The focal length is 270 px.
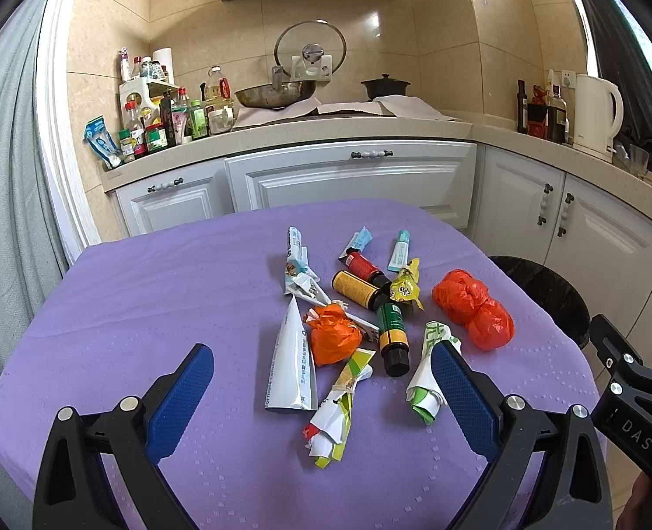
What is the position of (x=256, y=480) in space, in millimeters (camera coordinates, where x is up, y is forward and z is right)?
(-141, 129, -45)

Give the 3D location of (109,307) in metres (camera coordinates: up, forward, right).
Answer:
(-0.060, 0.293, -0.315)

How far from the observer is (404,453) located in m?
0.14

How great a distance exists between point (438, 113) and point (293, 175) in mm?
627

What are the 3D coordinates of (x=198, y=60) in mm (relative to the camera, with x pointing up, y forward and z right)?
(973, 882, -592)

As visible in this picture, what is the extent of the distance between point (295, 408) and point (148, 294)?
0.28 metres

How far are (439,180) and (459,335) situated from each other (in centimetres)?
68.7

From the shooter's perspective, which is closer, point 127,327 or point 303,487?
point 303,487

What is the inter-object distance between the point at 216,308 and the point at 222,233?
21.7 cm

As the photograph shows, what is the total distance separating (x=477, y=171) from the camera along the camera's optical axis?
78.5 cm

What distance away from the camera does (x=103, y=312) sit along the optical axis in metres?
0.28

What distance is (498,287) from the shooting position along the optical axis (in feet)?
0.90

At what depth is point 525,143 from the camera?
20.85 inches

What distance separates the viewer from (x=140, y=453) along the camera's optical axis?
0.04 meters

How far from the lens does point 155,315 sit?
27.8 centimetres

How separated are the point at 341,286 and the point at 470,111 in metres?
1.04

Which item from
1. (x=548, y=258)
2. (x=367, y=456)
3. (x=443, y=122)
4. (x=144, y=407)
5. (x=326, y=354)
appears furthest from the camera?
(x=443, y=122)

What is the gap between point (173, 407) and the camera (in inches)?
2.73

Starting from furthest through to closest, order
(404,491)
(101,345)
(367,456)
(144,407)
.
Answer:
(101,345) > (367,456) > (404,491) > (144,407)

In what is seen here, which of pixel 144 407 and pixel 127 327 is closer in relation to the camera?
pixel 144 407

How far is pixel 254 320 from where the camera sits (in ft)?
0.88

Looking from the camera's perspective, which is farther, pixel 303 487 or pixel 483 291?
pixel 483 291

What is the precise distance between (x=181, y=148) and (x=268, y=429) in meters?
0.73
